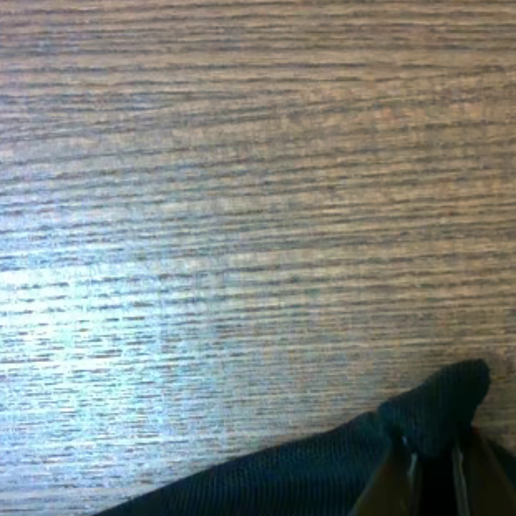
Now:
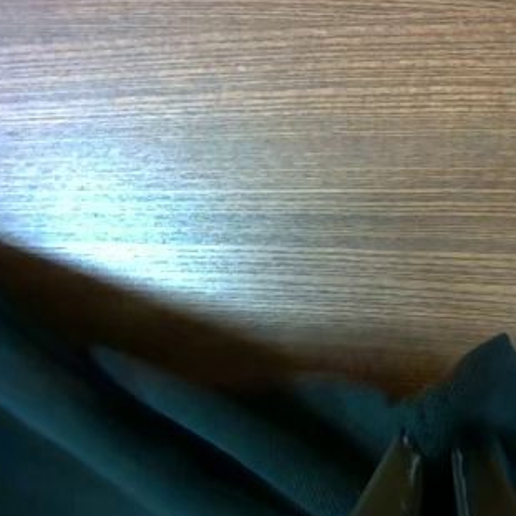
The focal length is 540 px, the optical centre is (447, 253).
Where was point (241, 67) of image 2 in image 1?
out of view
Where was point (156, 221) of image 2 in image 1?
out of view
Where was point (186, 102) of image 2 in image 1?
out of view
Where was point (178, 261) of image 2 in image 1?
out of view
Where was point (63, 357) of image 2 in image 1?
out of view
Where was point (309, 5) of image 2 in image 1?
out of view
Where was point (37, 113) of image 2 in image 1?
out of view
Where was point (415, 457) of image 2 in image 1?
on the gripper
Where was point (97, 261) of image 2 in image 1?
out of view
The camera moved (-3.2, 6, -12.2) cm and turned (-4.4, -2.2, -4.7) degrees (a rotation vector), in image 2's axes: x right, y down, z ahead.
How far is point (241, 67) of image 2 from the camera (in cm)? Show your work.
In image 1: out of view, so can't triangulate
Depth ≈ 23.8 cm
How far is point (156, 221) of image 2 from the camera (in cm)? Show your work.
In image 1: out of view, so can't triangulate
Depth ≈ 23.9 cm
